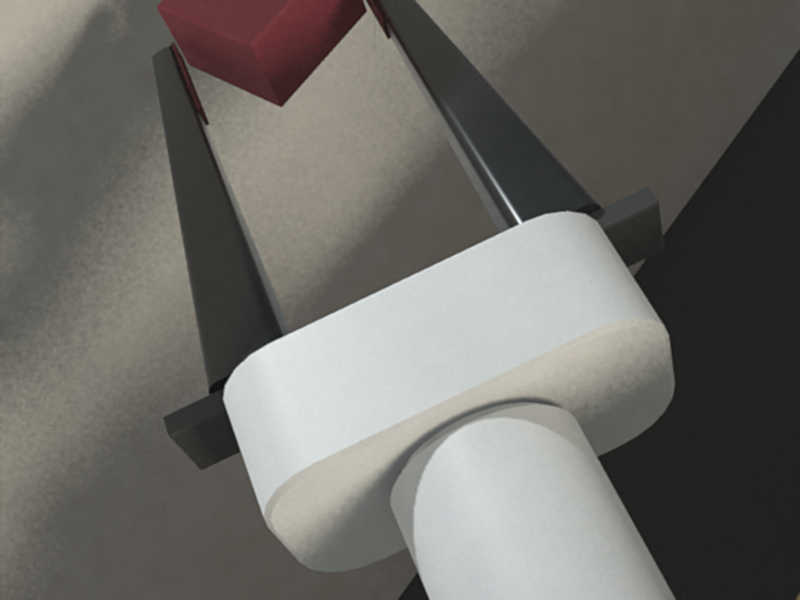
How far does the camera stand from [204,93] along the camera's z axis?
0.455 m

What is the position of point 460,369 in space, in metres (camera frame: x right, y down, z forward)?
(0.012, 0.014, 0.237)

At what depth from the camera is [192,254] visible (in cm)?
29.2

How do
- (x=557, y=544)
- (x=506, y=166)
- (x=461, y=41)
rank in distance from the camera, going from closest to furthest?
(x=557, y=544)
(x=506, y=166)
(x=461, y=41)

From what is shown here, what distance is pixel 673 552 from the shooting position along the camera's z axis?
51.22 inches

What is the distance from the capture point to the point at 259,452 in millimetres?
243

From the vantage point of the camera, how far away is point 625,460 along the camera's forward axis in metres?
1.357

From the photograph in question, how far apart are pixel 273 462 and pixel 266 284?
62 mm

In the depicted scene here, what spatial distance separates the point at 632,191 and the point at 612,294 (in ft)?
3.287

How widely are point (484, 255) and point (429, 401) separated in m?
0.035

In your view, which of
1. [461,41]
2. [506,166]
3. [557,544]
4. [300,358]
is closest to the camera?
[557,544]

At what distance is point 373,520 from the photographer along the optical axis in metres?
0.259

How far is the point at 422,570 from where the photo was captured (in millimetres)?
236

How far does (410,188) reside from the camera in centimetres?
68.8

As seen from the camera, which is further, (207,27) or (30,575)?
(30,575)

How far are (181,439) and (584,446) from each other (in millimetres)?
90

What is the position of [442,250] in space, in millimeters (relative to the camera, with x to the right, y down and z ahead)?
(28, -33, 796)

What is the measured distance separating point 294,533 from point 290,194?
32.8cm

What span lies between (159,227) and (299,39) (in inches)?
6.45

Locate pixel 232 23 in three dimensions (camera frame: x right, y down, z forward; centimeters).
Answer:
(-4.6, -7.5, 32.7)

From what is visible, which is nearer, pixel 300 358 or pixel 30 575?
pixel 300 358

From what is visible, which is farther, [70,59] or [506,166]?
[70,59]

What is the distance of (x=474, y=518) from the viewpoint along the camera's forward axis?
0.225 meters
